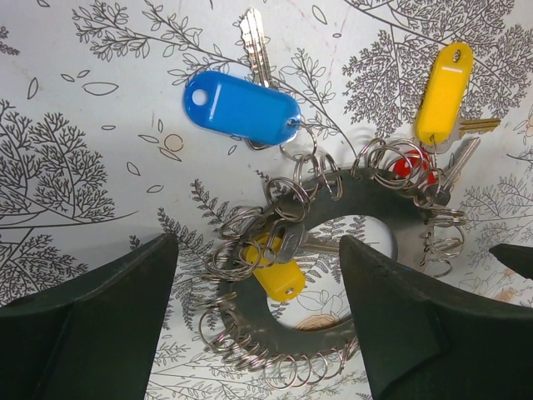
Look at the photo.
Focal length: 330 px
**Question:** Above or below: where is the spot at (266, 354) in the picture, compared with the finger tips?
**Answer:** below

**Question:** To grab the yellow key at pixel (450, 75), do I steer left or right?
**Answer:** right

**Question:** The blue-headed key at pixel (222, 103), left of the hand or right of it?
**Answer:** left

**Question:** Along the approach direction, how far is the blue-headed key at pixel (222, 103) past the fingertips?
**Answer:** 0.029m

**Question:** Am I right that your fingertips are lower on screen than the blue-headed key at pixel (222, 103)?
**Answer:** yes

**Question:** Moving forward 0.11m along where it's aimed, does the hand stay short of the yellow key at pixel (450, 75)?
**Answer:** no

